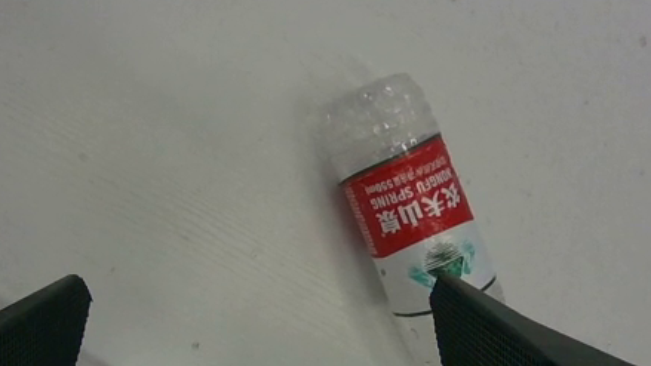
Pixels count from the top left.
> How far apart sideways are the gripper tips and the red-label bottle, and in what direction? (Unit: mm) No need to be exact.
right: 75
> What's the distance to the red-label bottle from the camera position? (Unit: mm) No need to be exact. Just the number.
304
